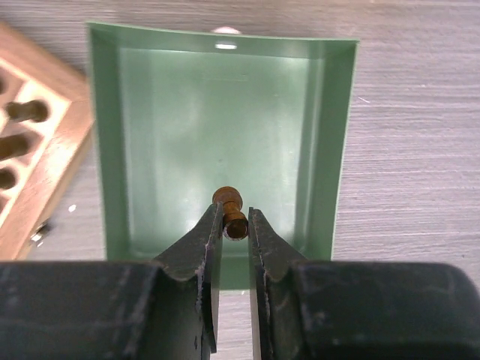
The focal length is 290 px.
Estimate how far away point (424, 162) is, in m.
0.29
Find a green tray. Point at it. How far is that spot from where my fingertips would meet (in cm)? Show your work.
Where the fingertips would meet: at (235, 215), depth ≈ 14.9 cm
Green tray: at (202, 112), depth ≈ 26.3 cm
Ahead = object depth − fingertip depth = 26.3 − 14.9 = 11.4 cm
Right of the fingertips ≈ -3.1 cm
Down from the fingertips ≈ -7.8 cm
Total distance = √(ahead² + right² + down²) = √(11.4² + (-3.1)² + (-7.8)²) = 14.2 cm
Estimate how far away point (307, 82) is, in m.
0.27
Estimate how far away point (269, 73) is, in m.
0.26
